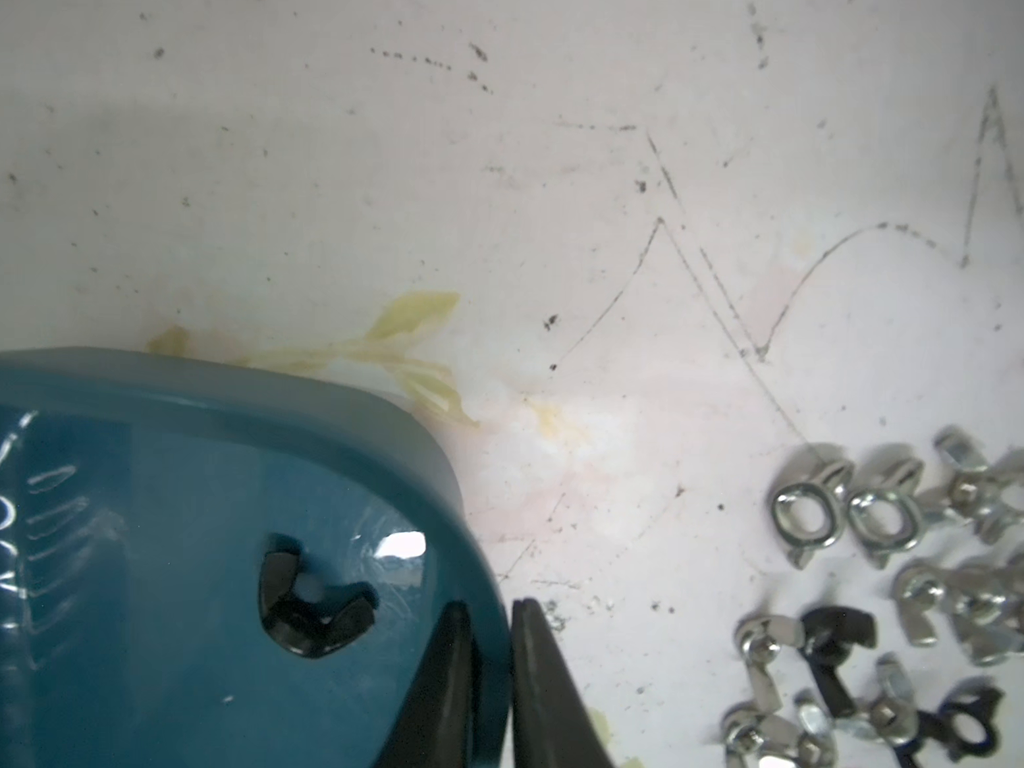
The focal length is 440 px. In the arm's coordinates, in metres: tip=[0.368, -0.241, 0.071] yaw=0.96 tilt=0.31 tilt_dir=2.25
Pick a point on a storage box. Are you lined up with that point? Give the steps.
Storage box: at (141, 538)
Going straight down, the gripper lands at: (492, 627)
Offset right in the image: about -0.106 m
Offset up in the image: about -0.004 m
Image right, in the arm's axes = (cos(yaw), sin(yaw)) = (cos(0.96), sin(0.96)) = (0.574, 0.819)
Image up, in the arm's axes = (-sin(yaw), cos(yaw)) = (-0.819, 0.574)
Move = offset right * image right + offset up * image up = -0.106 * (0.574, 0.819) + (-0.004) * (-0.819, 0.574) = (-0.058, -0.089) m
Goal = tip + move = (0.368, -0.241) + (-0.058, -0.089) = (0.310, -0.330) m
Length of the move = sqrt((-0.058)^2 + (-0.089)^2) = 0.106 m
Lined up (within 0.02 m)? 0.106 >= 0.02, so no
